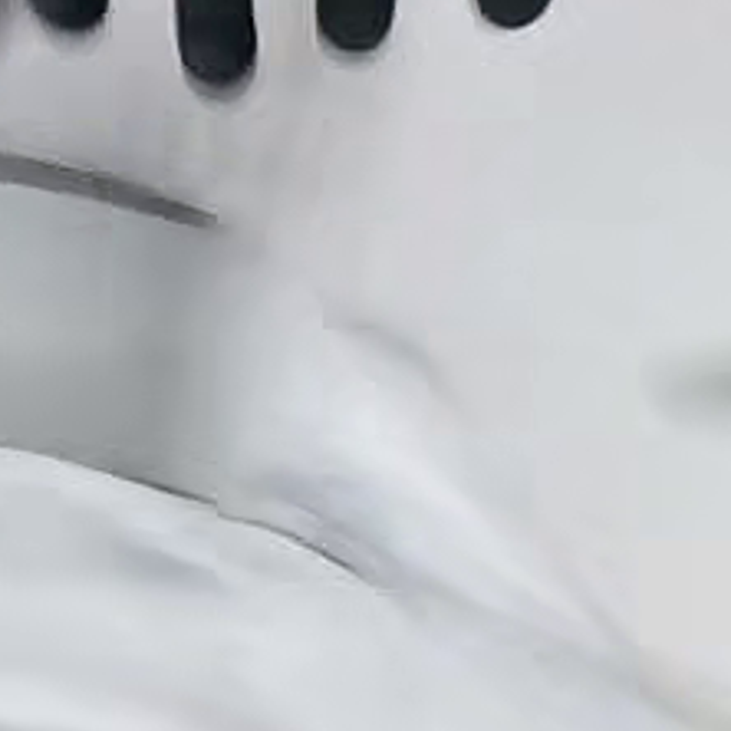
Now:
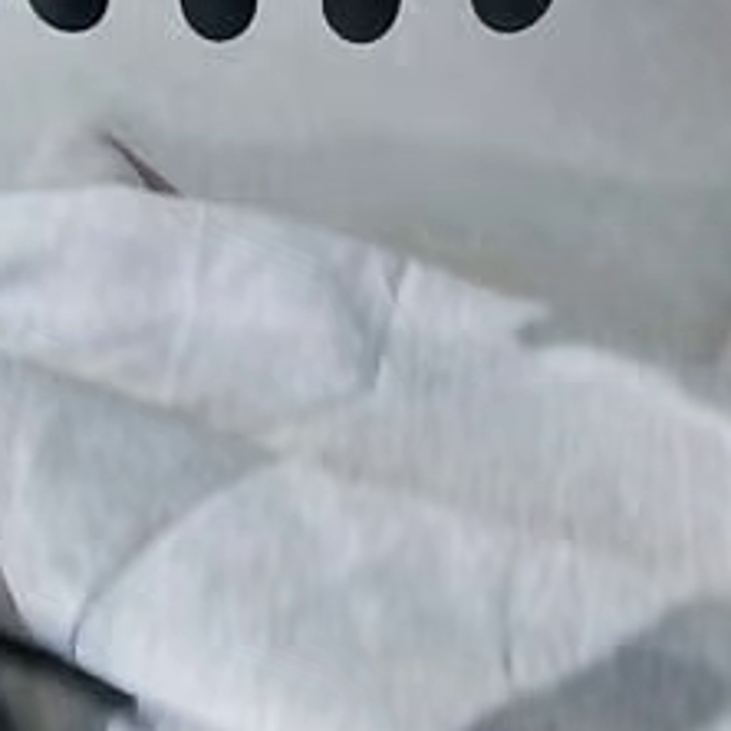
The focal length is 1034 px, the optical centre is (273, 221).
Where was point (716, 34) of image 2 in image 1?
[58, 232]
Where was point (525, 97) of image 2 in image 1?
out of view
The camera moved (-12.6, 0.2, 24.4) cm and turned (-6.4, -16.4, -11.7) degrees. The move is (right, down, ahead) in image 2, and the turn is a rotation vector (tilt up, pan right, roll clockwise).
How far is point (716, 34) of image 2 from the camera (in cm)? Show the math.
In image 1: (58, 232)
Lens distortion: small
Without the rotation = (58, 232) rotated by (6.4, 16.4, 11.7) degrees = (369, 104)
Shift in x = 369 − 716 = -347 px
Pixels from centre = 369 − 273 = 96 px
Depth = (focal length × move right − pixels from centre × move ahead) / shift = (1034 × (-12.6) − 96 × 24.4) / (-347) = (-13028.4 − 2342.4) / (-347) = -15370.8 / (-347) = 44.3 cm
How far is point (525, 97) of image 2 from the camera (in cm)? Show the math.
In image 1: out of view, so can't triangulate
Depth by eye ≈ 44.1 cm
